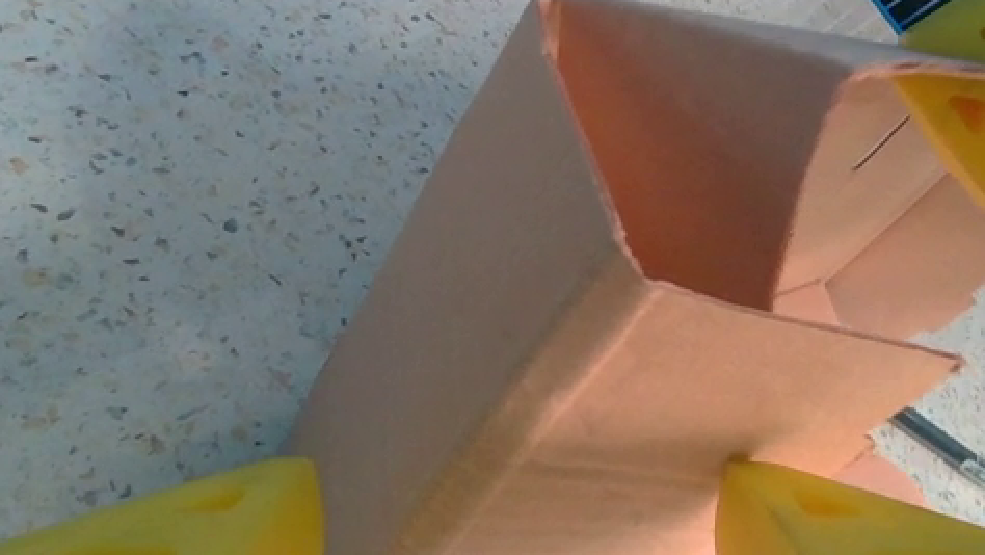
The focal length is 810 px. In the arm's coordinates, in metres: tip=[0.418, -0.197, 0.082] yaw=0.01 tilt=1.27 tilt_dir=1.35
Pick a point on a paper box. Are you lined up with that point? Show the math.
Paper box: pixel (661, 204)
Where the gripper would land if it went straight down: (517, 501)
Offset right in the image ~ -0.002 m
Offset up in the image ~ 0.026 m
Image right, in the arm's axes = (cos(yaw), sin(yaw)) = (cos(0.01), sin(0.01)) = (1.000, 0.010)
Image up, in the arm's axes = (-sin(yaw), cos(yaw)) = (-0.010, 1.000)
Move = offset right * image right + offset up * image up = -0.002 * (1.000, 0.010) + 0.026 * (-0.010, 1.000) = (-0.002, 0.026) m
Goal = tip + move = (0.418, -0.197) + (-0.002, 0.026) = (0.416, -0.171) m
Distance to move = sqrt((-0.002)**2 + 0.026**2) = 0.026 m
Lined up (within 0.02 m)? 0.026 >= 0.02, so no
